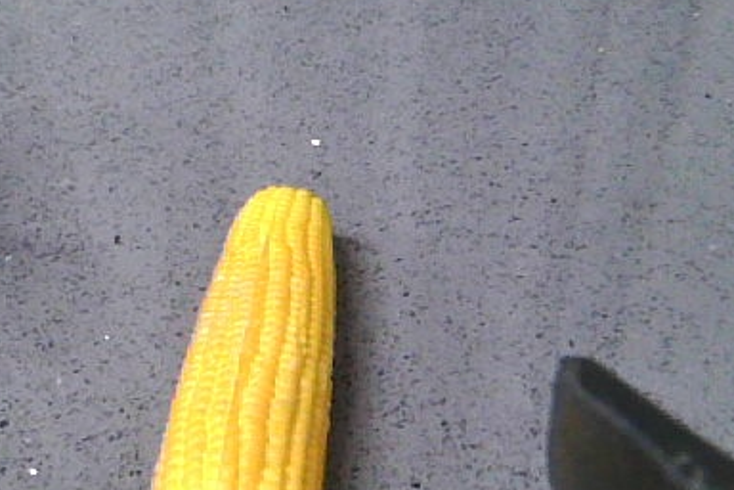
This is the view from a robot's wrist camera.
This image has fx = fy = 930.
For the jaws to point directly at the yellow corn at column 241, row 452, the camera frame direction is down.
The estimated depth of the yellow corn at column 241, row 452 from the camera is 10.8 inches.
